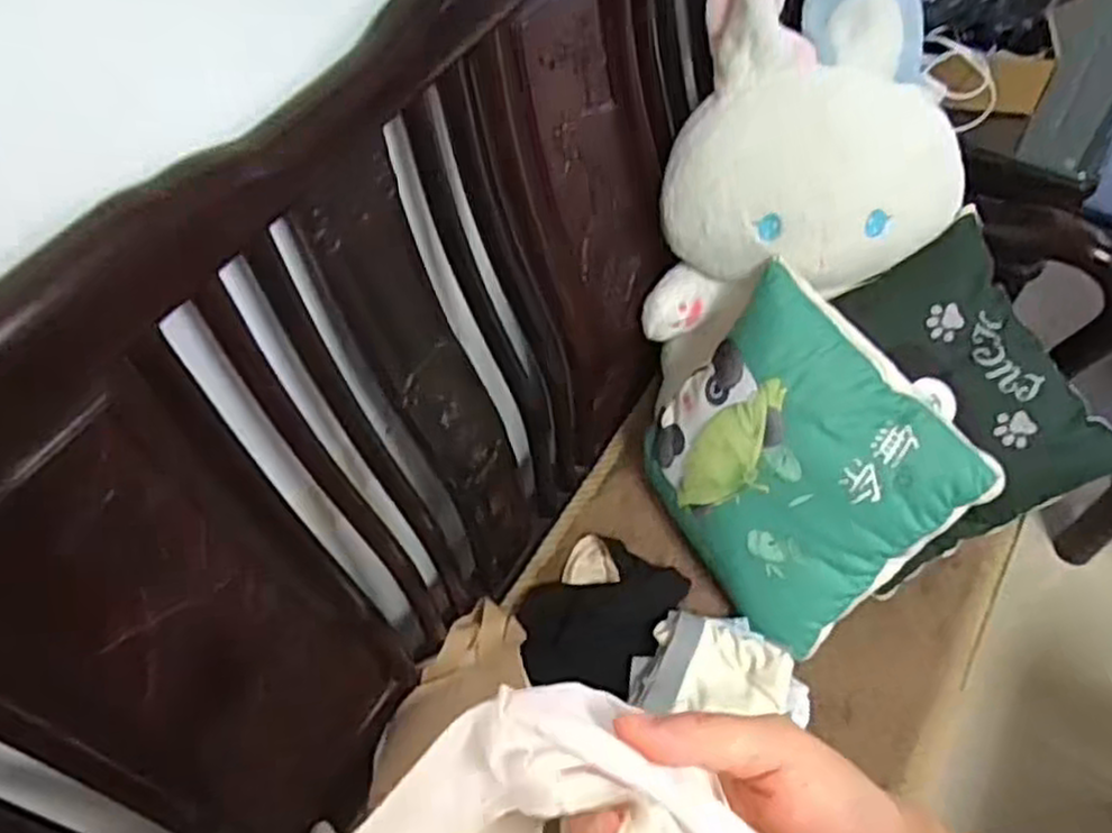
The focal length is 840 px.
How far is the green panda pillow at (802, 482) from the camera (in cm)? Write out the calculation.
Opposite edges: (760, 272), (995, 498)
Actual size ≈ 36.6 cm
Size in pixels = √((995 - 760)² + (498 - 272)²) = 326 px
Distance from the camera = focal length · actual size / size in pixels = 840 · 36.6 / 326 = 94.3 cm
